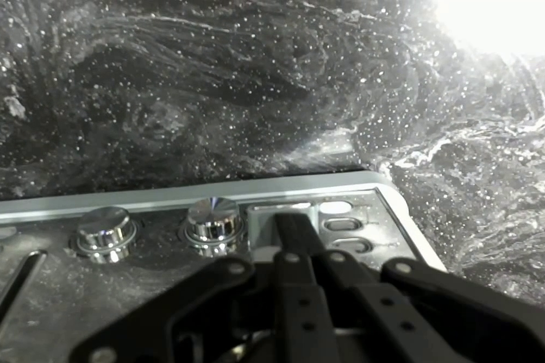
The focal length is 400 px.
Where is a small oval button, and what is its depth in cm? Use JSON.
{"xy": [335, 206], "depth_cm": 21.6}
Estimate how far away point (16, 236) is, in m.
0.214
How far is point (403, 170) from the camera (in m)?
0.248
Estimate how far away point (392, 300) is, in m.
0.098
